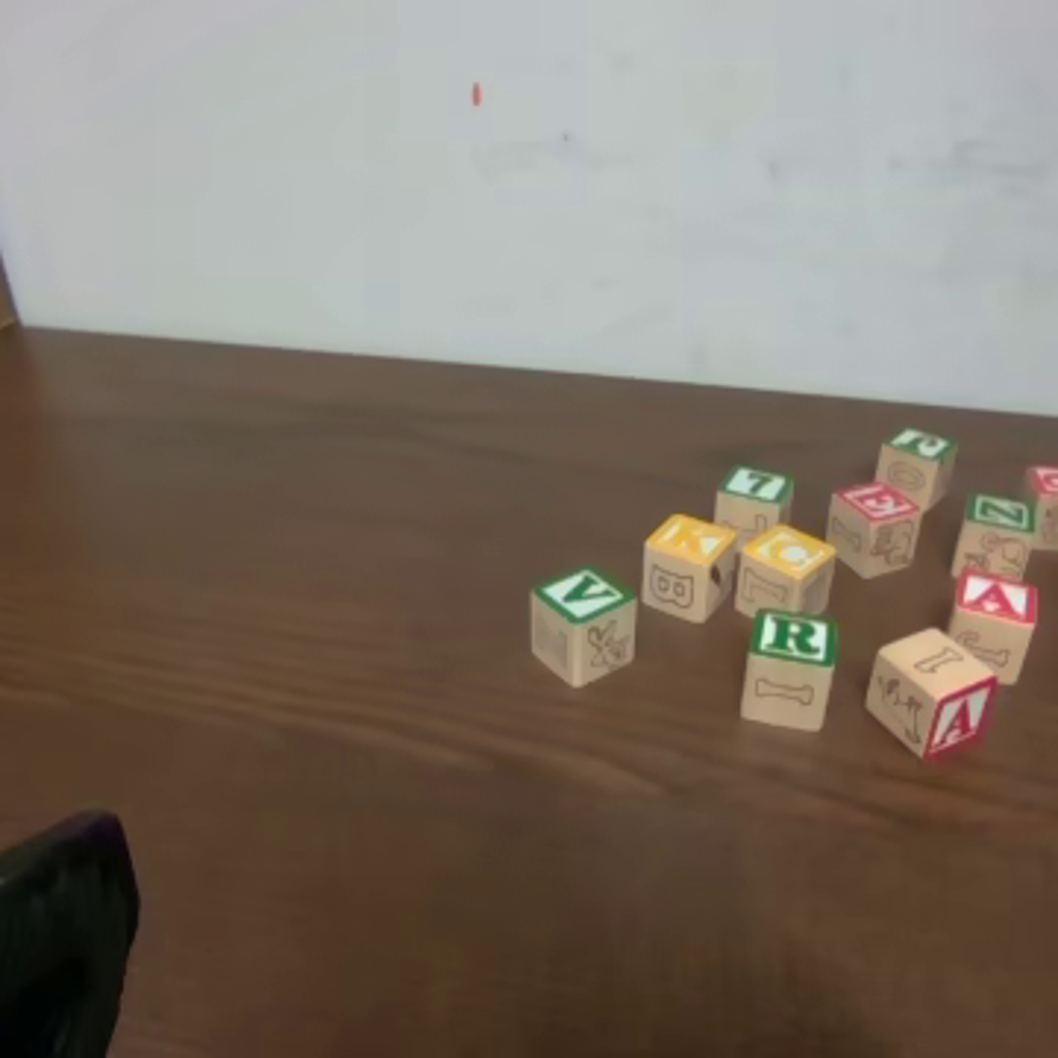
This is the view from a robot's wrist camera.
[request] 30 mm: is the block wider than that? Answer yes or no.
[reply] Yes
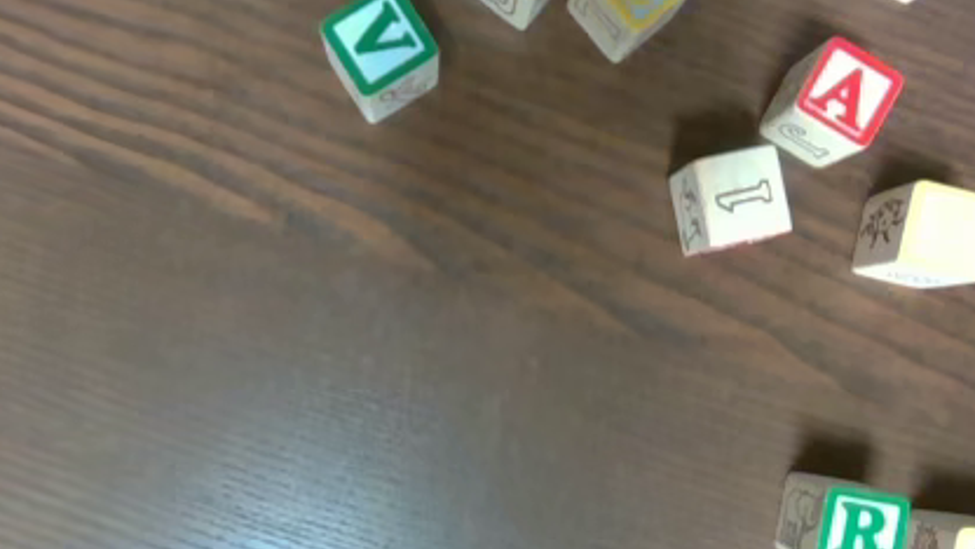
[request] 80 mm: is the pale block wider than that? Answer yes or no.
[reply] No
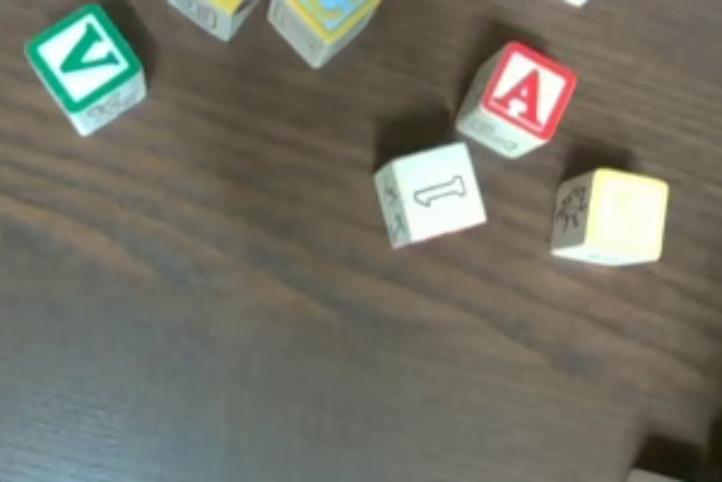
[request] 22 mm: is the plain yellow block wider than that? Answer yes or no.
[reply] Yes
